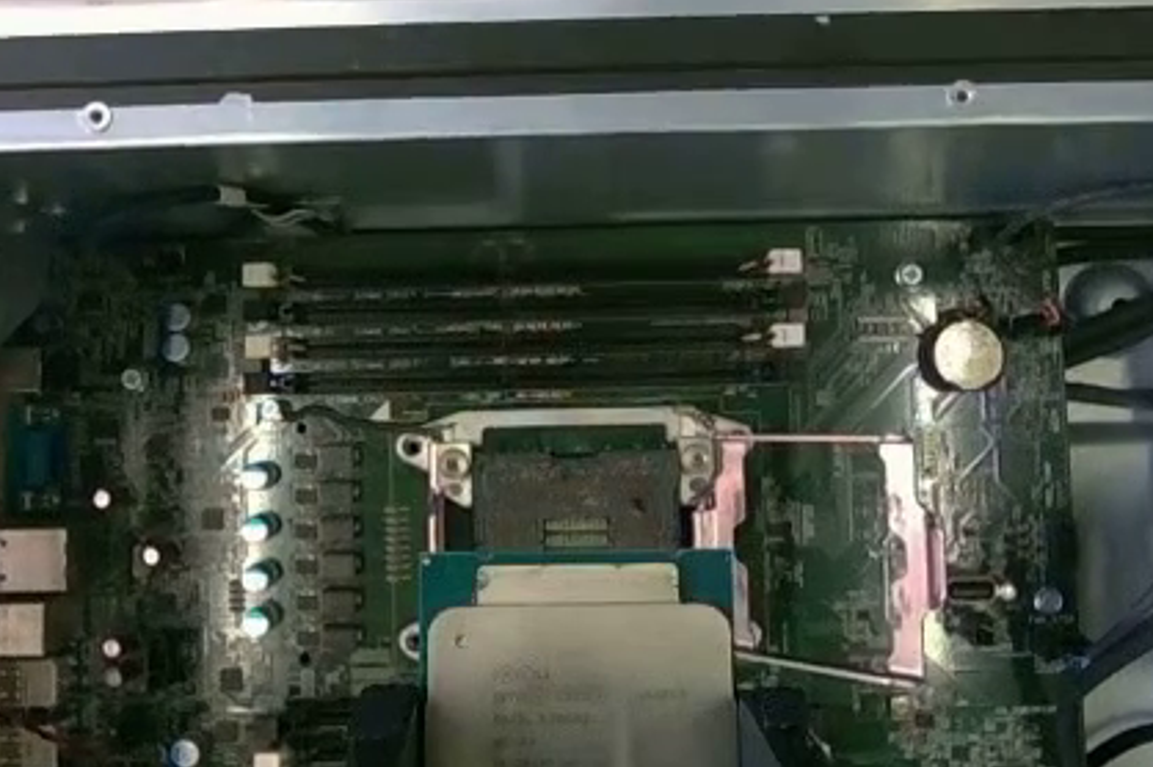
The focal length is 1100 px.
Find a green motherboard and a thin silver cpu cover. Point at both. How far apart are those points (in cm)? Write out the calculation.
Green motherboard: pixel (230, 442), depth ~ 32.0 cm
Thin silver cpu cover: pixel (580, 724), depth ~ 15.1 cm
Difference in the image plane ~ 9.3 cm
Depth difference = 32.0 - 15.1 = 16.9 cm
Distance = sqrt(difference in the image plane**2 + depth difference**2) = sqrt(9.3**2 + 16.9**2) = 19.3 cm
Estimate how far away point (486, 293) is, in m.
0.320
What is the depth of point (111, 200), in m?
0.267
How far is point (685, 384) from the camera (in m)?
0.317
